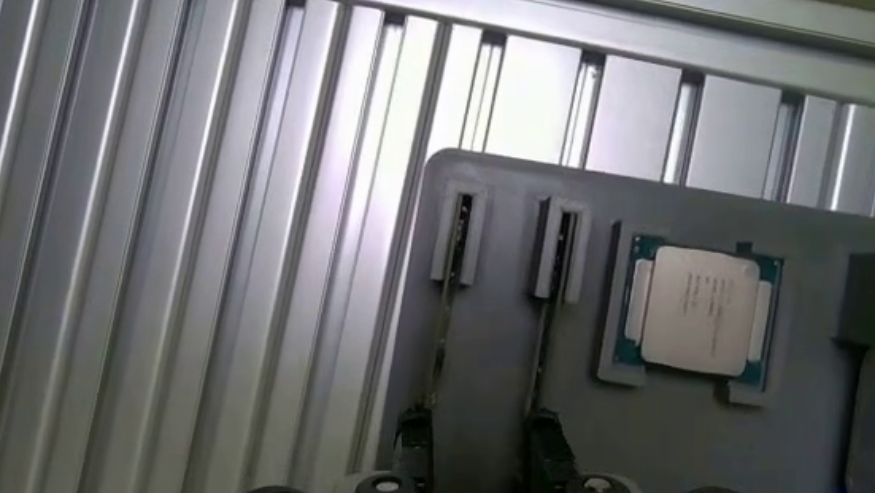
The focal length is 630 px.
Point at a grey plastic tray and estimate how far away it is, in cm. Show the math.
Location: (675, 434)
Edges: (393, 366), (844, 440)
Size in the image = √((844 - 393)² + (440 - 366)²) = 457 px
Actual size ≈ 16.7 cm
Depth = focal length × actual size / size in the image = 630 × 16.7 / 457 = 23.0 cm
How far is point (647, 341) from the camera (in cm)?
21.6
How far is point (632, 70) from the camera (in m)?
0.243
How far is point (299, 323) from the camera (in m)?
0.245
